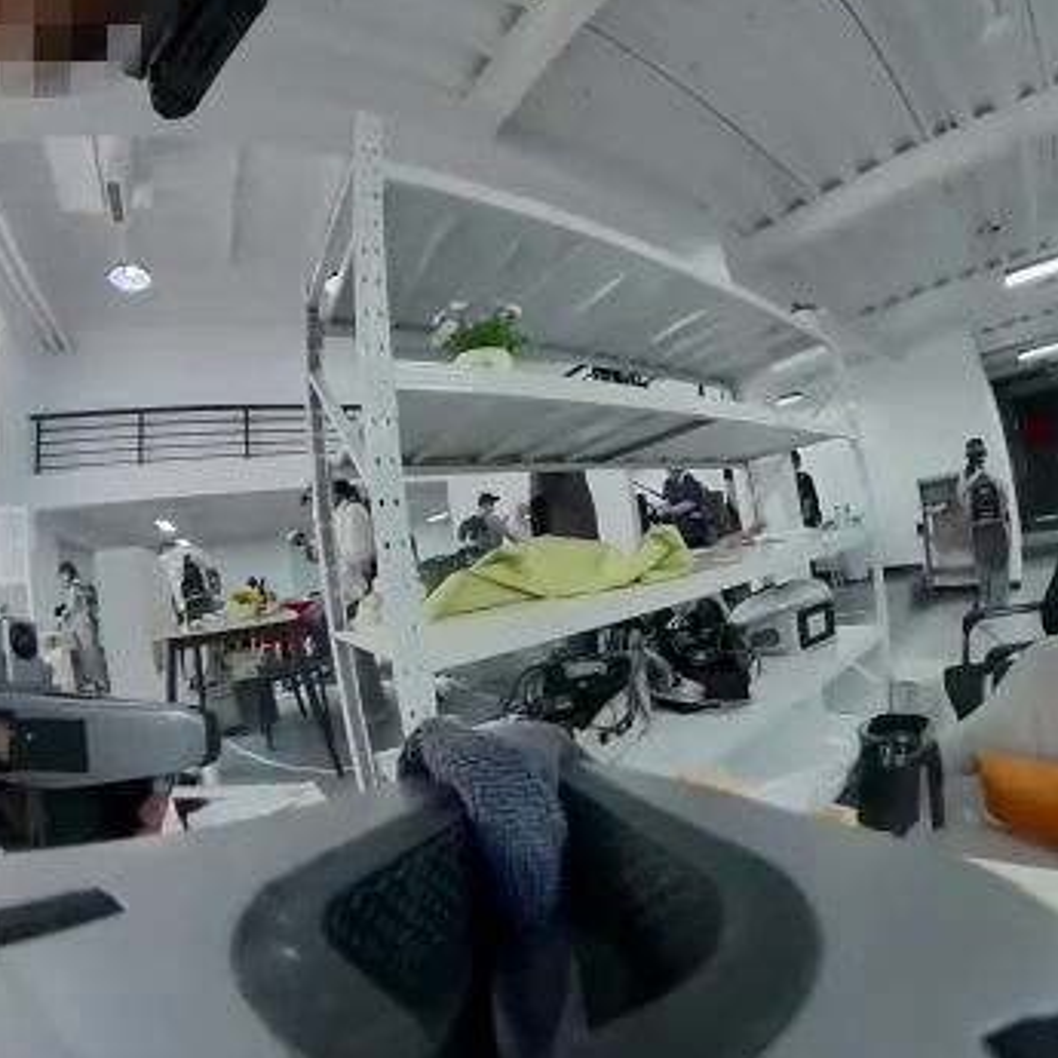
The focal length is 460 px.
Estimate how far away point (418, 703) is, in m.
0.633
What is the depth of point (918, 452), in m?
4.161
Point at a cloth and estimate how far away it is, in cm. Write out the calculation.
Position in the image: (553, 565)
Edge pixels: (438, 586), (683, 545)
Apparent span = √((683 − 438)² + (586 − 545)²) = 248 px
Real span ≈ 53.8 cm
Depth = focal length × real span / apparent span = 460 × 53.8 / 248 = 99.8 cm
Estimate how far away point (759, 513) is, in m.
2.187
